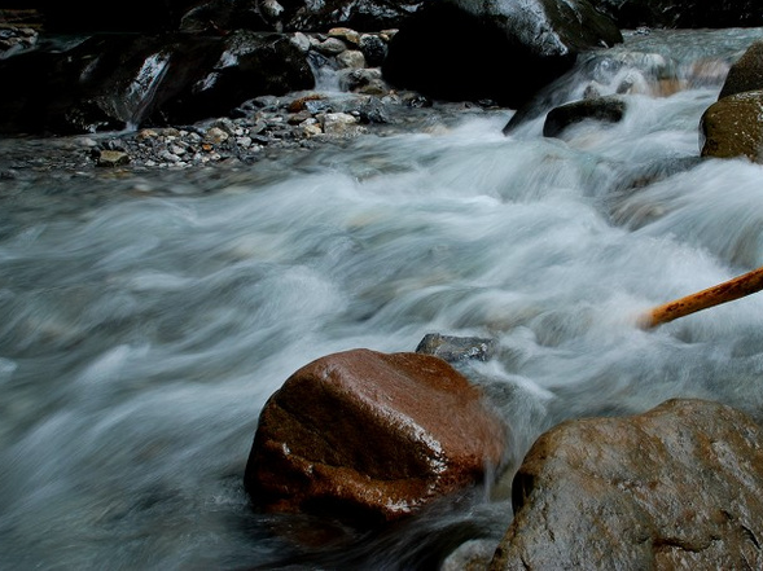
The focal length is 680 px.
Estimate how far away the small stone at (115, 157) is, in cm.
795.5
